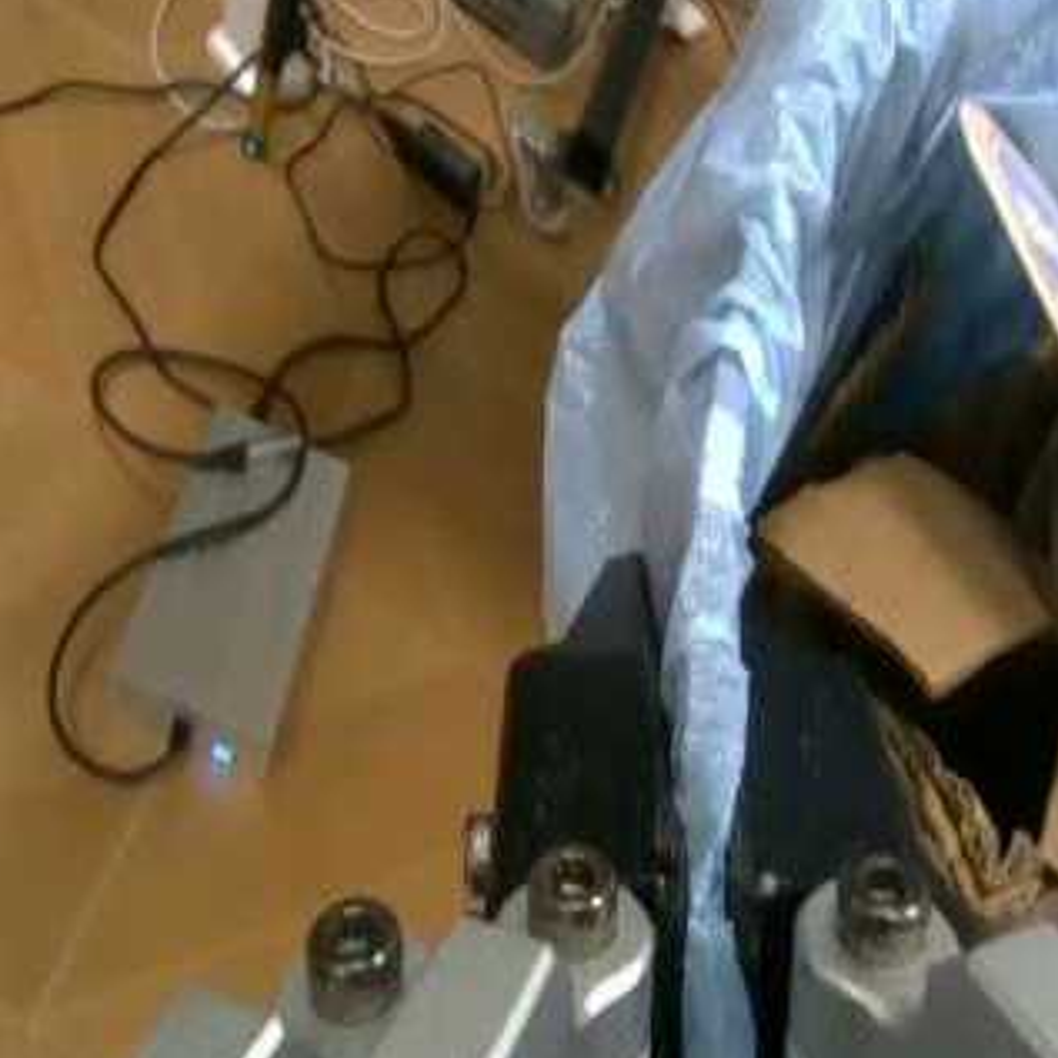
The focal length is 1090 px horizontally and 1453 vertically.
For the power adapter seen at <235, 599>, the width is 13.1 centimetres.
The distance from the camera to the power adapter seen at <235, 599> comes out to 93.7 centimetres.
